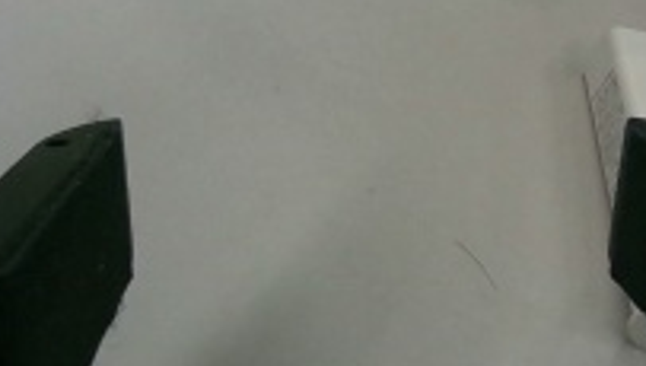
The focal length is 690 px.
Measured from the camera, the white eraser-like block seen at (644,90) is 7.1 inches away.
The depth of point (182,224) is 6.1 inches.
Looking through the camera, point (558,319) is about 6.3 inches away.
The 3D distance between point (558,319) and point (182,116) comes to 4.0 inches.
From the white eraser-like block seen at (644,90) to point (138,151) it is 5.1 inches.
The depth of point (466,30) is 8.4 inches.
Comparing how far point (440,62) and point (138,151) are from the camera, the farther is point (440,62).
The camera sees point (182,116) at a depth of 6.8 inches.
